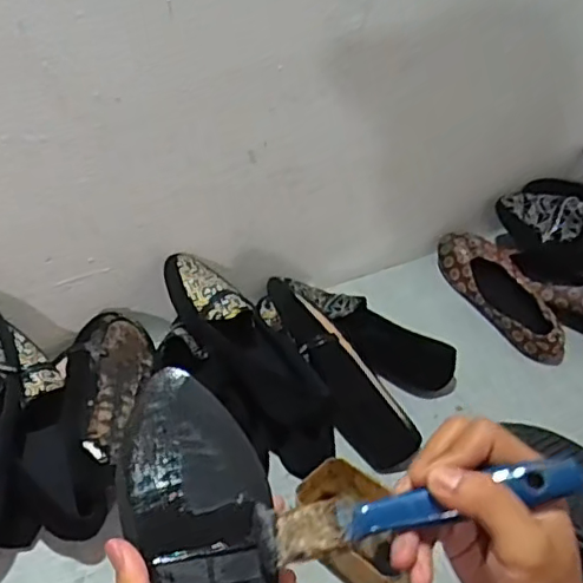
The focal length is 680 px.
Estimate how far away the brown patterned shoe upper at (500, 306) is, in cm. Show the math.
Opposite edges: (441, 237), (564, 356)
True span across the line of sight ~ 22.8 cm
Span in pixels = sqrt((564 - 441)**2 + (356 - 237)**2) = 171 px
Distance from the camera = focal length * true span / span in pixels = 680 * 22.8 / 171 = 90.7 cm
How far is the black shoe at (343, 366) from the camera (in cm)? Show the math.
Opposite edges: (266, 286), (406, 464)
True span across the line of sight ~ 24.9 cm
Span in pixels = sqrt((406 - 266)**2 + (464 - 286)**2) = 226 px
Distance from the camera = focal length * true span / span in pixels = 680 * 24.9 / 226 = 74.9 cm
